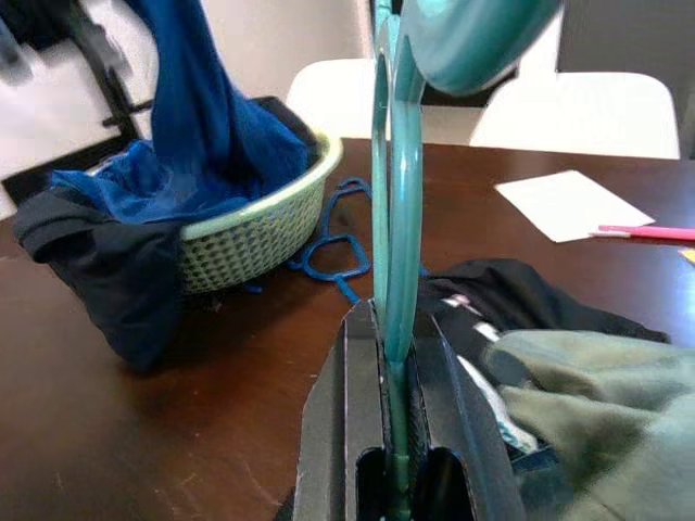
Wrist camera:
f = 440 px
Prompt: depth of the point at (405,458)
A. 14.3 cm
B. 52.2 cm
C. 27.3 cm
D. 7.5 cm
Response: D.

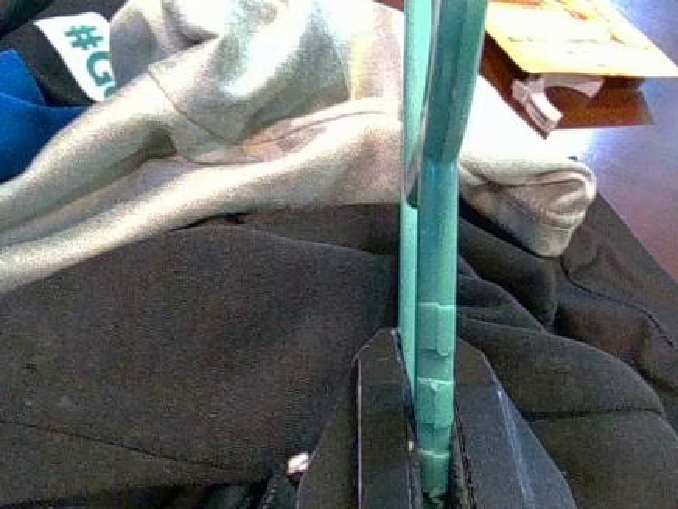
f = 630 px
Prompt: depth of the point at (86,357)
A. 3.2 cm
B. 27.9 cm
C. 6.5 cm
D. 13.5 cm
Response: D.

